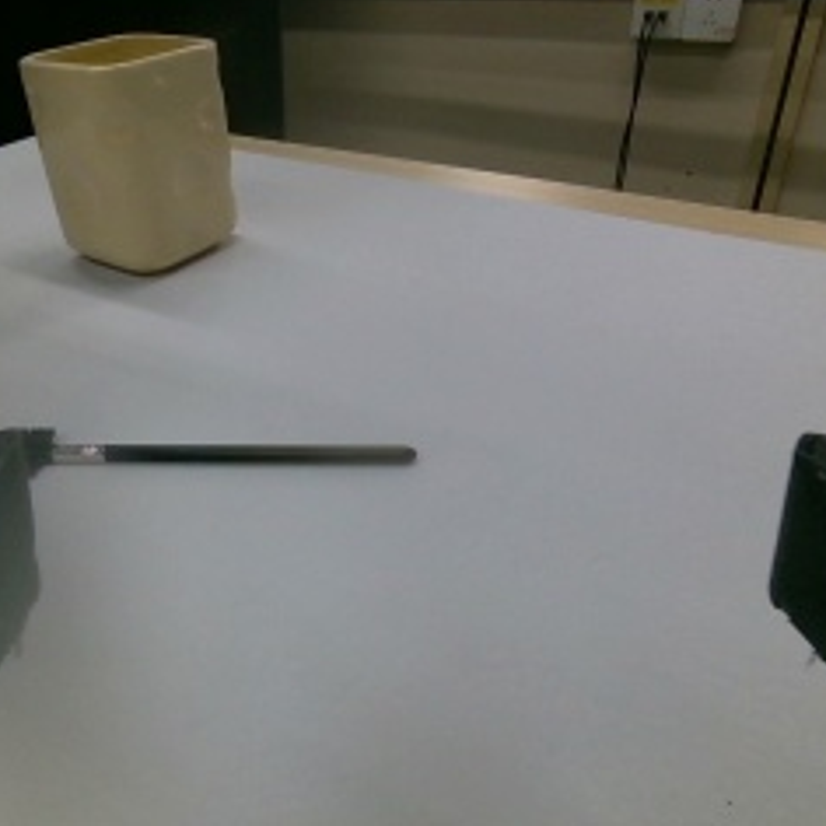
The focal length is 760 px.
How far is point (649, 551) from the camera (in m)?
0.229
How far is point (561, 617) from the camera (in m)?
0.211
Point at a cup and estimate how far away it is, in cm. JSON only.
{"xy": [124, 92], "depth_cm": 36.2}
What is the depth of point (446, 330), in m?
0.348
